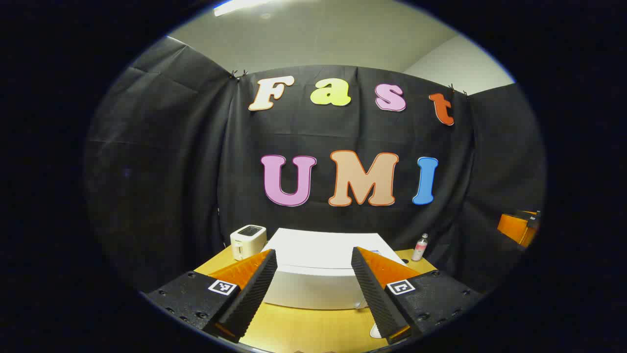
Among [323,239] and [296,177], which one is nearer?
[323,239]

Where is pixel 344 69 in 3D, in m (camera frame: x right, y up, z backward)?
(0.209, 0.854, -0.799)

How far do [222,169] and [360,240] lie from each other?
0.897 m

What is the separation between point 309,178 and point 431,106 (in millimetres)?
950

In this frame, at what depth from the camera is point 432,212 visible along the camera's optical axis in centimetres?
68.9

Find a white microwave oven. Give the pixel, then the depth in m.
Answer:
[318,274], 0.294 m

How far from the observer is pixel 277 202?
845mm

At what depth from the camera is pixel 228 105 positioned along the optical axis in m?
0.904

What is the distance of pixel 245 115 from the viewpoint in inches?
34.08

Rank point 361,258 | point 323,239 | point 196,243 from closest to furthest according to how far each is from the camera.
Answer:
1. point 361,258
2. point 323,239
3. point 196,243

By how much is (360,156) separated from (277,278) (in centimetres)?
69.7

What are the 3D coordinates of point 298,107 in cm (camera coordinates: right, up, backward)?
(-8.7, 48.2, -83.0)

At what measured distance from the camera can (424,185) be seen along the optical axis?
0.702 m

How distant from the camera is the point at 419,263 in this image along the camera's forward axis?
0.580 meters

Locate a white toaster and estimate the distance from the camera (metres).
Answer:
(248,240), 0.592 metres

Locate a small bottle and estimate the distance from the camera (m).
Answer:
(420, 247), 0.576 m

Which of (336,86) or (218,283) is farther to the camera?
(336,86)

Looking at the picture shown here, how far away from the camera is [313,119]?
0.819 m

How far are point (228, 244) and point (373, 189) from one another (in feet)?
3.288

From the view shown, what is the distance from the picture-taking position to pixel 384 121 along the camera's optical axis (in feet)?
2.442
